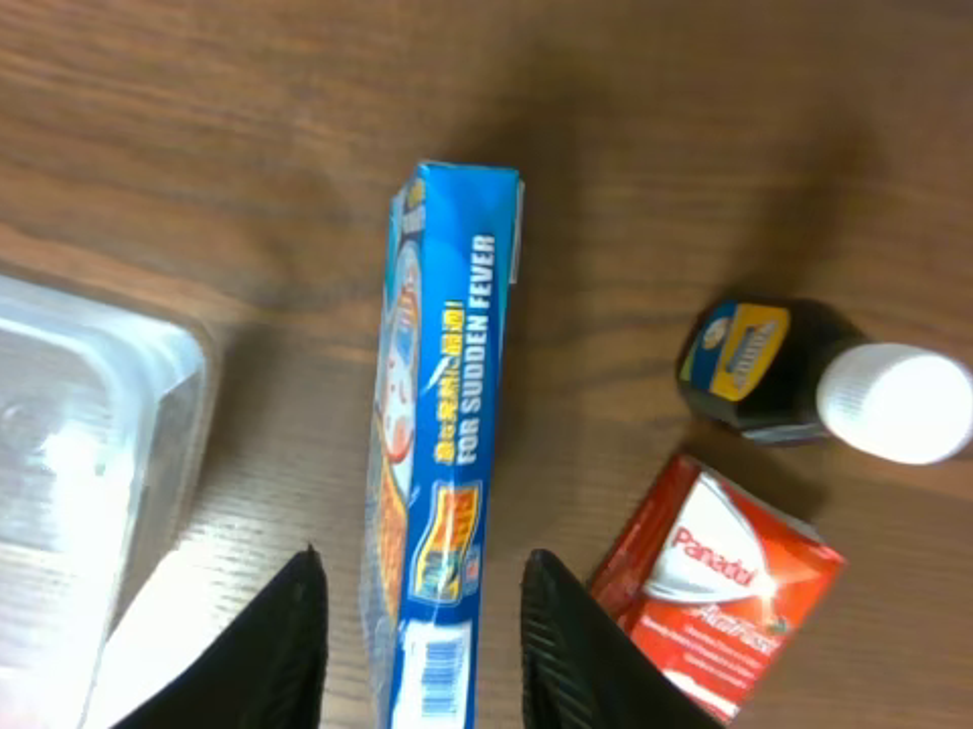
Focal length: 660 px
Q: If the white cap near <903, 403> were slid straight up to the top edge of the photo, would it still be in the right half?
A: Yes
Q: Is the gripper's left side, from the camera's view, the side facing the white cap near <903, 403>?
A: No
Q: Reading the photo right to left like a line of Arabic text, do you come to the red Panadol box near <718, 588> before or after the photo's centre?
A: Before
